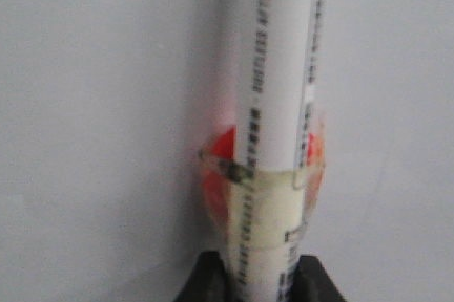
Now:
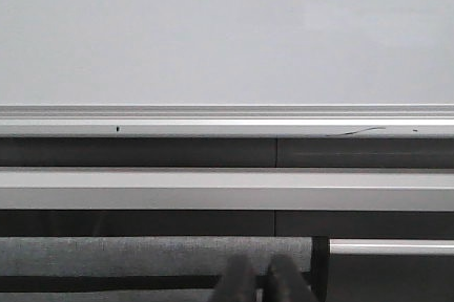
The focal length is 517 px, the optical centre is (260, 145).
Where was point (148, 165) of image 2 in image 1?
out of view
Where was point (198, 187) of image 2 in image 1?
out of view
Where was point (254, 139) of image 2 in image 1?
out of view
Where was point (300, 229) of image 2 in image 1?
out of view
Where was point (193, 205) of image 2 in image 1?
out of view
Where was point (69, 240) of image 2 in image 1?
out of view
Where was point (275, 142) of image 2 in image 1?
out of view
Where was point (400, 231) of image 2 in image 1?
out of view
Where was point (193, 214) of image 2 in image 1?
out of view
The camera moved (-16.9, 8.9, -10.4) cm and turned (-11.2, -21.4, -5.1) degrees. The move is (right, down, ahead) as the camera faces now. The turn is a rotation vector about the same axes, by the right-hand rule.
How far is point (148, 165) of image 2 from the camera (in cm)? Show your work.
In image 1: out of view, so can't triangulate
Depth: about 33.3 cm
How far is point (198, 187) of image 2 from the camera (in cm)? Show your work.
In image 1: out of view, so can't triangulate
Depth: about 32.4 cm
